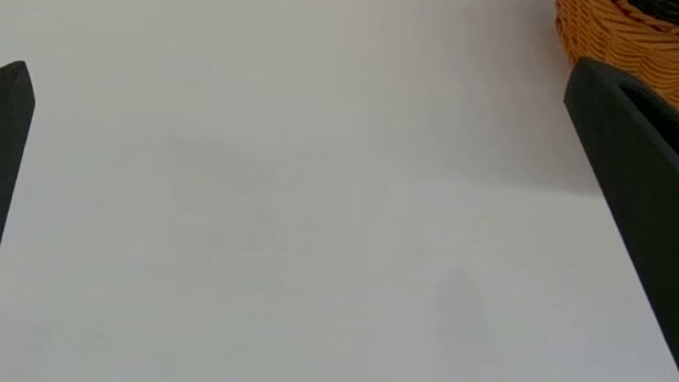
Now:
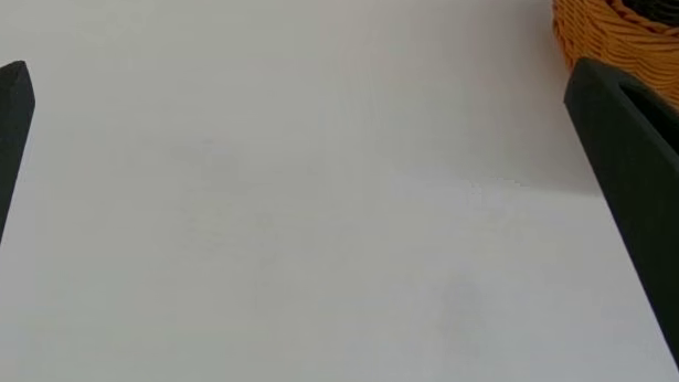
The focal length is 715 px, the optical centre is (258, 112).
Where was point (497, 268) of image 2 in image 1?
[500, 268]
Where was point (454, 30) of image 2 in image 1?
[456, 27]
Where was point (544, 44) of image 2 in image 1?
[547, 43]
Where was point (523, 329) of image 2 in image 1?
[526, 330]
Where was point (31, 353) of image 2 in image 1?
[30, 354]
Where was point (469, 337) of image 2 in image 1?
[472, 337]
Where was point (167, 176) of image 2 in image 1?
[167, 174]
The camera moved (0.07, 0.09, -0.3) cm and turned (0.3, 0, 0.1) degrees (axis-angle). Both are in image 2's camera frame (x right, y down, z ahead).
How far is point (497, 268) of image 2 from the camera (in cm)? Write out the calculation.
Same point in image 1: (500, 268)
Lens distortion: small
With the camera's turn undone = (500, 268) rotated by (-0.3, 0, -0.1) degrees = (501, 272)
Shift in x = 501 − 497 = 4 px, too small to triangulate
Estimated depth ≈ 34.8 cm
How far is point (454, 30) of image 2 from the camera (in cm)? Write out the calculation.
Same point in image 1: (456, 27)
Lens distortion: small
With the camera's turn undone = (456, 27) rotated by (-0.3, 0, -0.1) degrees = (456, 30)
Shift in x = 456 − 454 = 2 px, too small to triangulate
Estimated depth ≈ 50.4 cm
